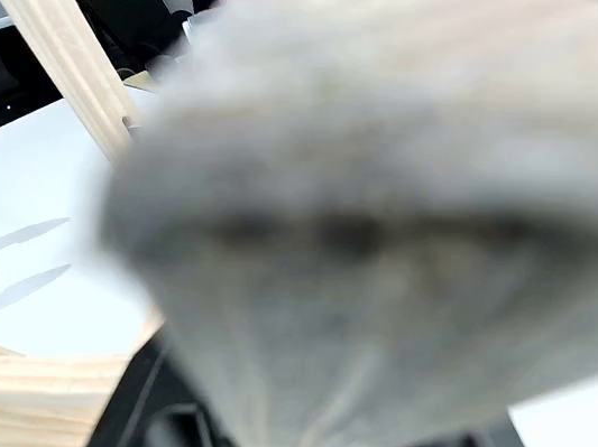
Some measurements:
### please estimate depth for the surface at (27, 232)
34.9 centimeters.

